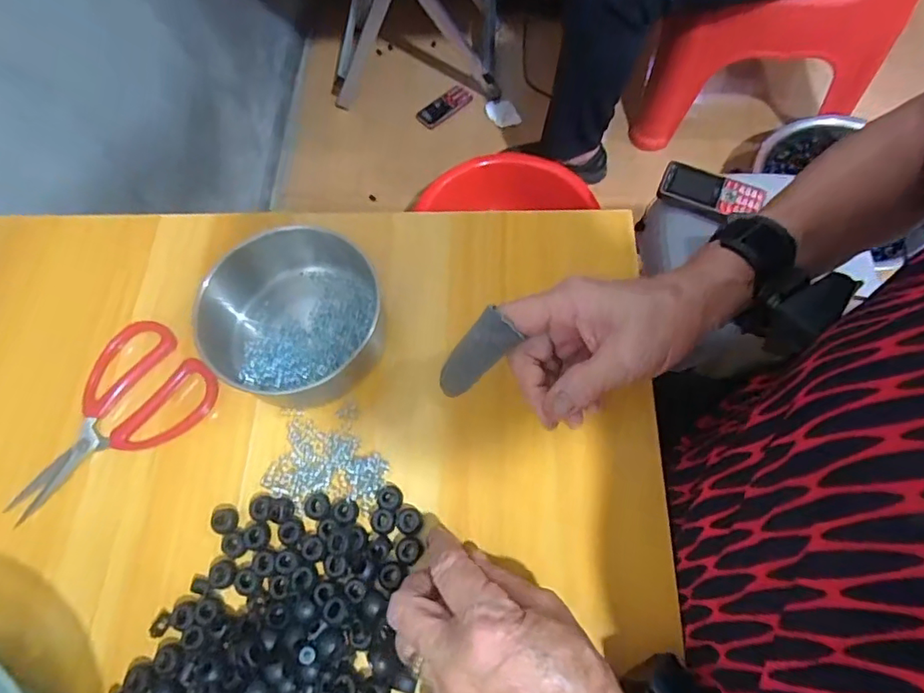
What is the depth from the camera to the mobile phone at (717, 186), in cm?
67.4
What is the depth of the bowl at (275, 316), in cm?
38.8
